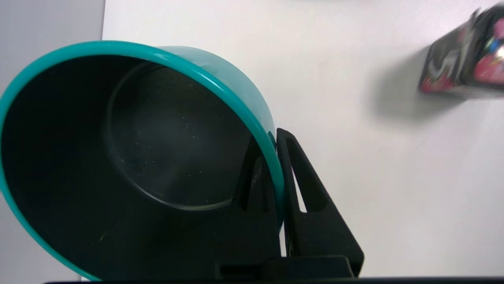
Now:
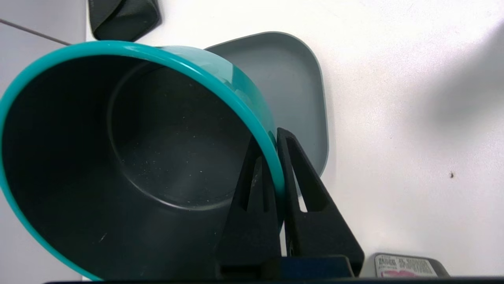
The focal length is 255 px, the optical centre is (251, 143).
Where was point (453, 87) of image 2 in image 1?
out of view
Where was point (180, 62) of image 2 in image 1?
on the gripper
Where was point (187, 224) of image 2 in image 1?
moved
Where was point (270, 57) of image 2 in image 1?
out of view
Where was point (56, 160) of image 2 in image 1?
on the gripper
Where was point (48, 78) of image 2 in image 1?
on the gripper
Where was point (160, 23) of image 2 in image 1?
out of view
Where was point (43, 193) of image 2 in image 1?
on the gripper
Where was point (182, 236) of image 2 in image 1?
moved
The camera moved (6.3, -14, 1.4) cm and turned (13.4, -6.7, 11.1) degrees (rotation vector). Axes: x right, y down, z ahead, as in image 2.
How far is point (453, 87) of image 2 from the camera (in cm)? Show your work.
Match in image 1: out of view, so can't triangulate
Estimated depth: about 17.2 cm
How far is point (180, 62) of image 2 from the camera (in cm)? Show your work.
Match in image 1: it moves with the camera, so can't triangulate
Estimated depth: about 5.9 cm
